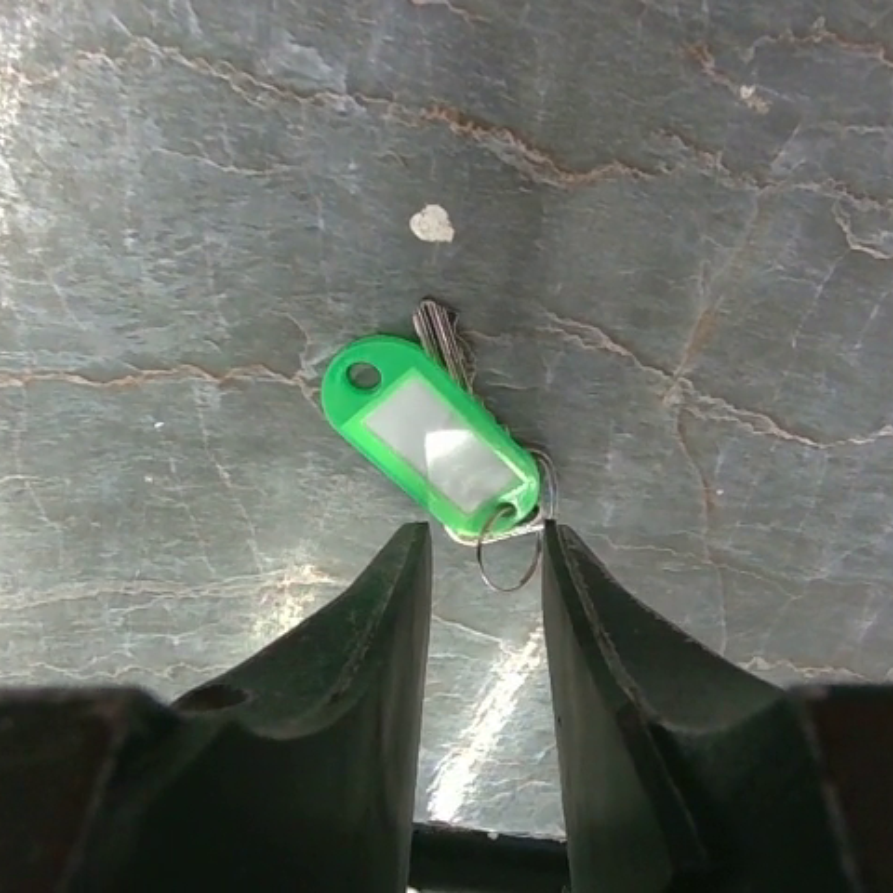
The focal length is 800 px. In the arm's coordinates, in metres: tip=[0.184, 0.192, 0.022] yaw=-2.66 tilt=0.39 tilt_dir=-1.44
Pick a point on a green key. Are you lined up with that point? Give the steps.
Green key: pixel (404, 413)
Spot straight below the gripper: (479, 515)
Gap right in the image ≈ -0.013 m
Gap up in the image ≈ 0.024 m
Image right, in the arm's axes = (cos(yaw), sin(yaw)) = (cos(-2.66), sin(-2.66)) = (-0.886, -0.463)
Image up, in the arm's axes = (-sin(yaw), cos(yaw)) = (0.463, -0.886)
Move = gap right × image right + gap up × image up = -0.013 × (-0.886, -0.463) + 0.024 × (0.463, -0.886) = (0.023, -0.015) m
Goal = tip + move = (0.184, 0.192) + (0.023, -0.015) = (0.207, 0.177) m
Length of the move = √(0.023² + (-0.015)²) = 0.027 m
Lined up (within 0.02 m)? 0.027 ≥ 0.02, so no
